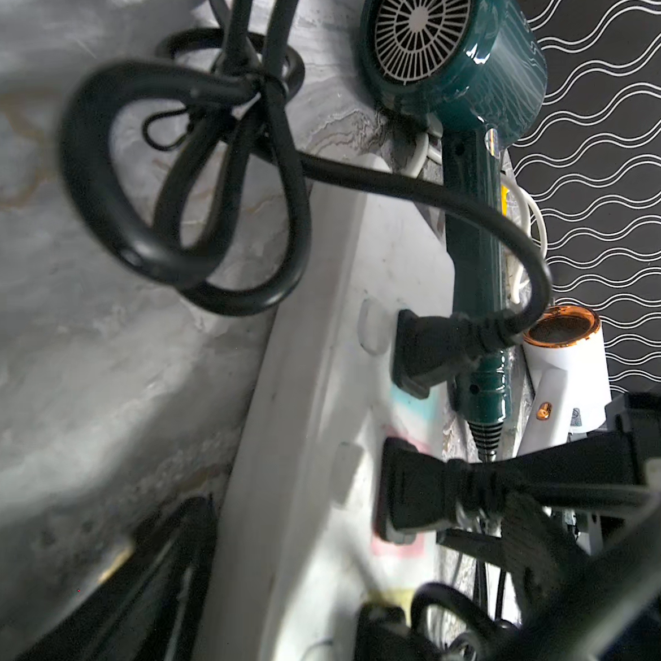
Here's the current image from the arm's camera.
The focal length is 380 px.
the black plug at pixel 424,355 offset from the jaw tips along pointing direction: 1.9 inches
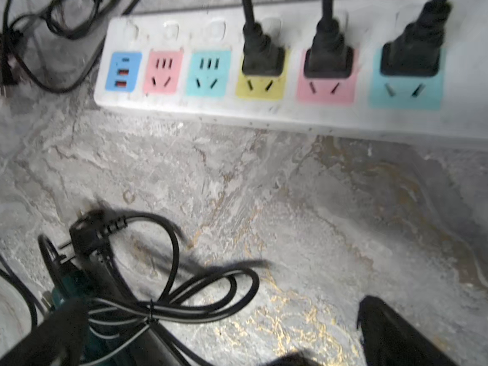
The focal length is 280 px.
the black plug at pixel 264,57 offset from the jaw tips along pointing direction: 4.7 inches
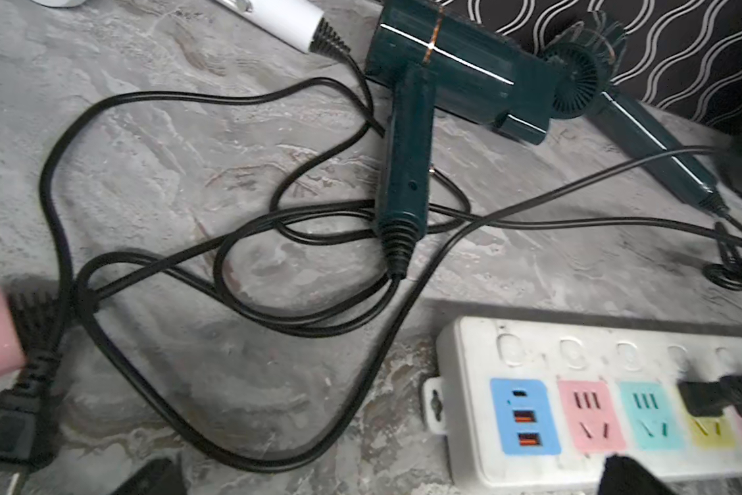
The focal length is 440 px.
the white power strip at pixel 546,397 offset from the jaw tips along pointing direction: 4.2 inches
